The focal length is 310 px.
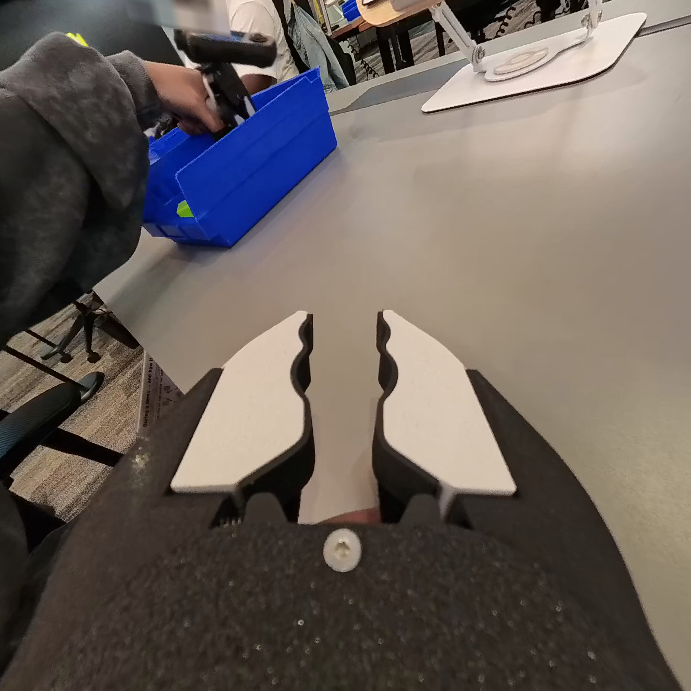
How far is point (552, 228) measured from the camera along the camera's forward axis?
8.22 inches

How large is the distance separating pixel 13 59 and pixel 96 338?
2.44 metres

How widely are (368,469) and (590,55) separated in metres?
0.50

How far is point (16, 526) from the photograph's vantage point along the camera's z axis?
24.8 cm

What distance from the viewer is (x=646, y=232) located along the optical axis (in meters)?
0.18

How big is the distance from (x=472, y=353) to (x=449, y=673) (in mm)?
153

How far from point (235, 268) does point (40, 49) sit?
11.72 inches

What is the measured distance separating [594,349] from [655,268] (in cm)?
6.3

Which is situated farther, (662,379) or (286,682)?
(662,379)

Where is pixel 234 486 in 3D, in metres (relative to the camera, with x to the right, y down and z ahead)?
(-0.023, 0.028, 0.063)

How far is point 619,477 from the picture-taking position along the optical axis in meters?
0.12

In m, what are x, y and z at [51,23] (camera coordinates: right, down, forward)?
(-2.485, -2.723, 2.518)

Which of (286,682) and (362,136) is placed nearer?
(286,682)

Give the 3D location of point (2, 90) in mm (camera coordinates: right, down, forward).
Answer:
(-347, -258, 303)

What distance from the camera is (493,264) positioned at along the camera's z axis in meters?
0.21

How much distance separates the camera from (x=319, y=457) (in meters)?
0.17

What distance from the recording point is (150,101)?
41.7 centimetres

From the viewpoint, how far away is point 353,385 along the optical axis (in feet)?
0.64

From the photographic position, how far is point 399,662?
0.04 meters

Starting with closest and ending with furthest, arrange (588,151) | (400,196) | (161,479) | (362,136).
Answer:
1. (161,479)
2. (588,151)
3. (400,196)
4. (362,136)

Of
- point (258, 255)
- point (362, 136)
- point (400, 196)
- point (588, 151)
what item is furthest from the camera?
point (362, 136)

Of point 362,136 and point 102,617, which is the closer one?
point 102,617

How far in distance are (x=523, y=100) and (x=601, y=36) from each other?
134 mm
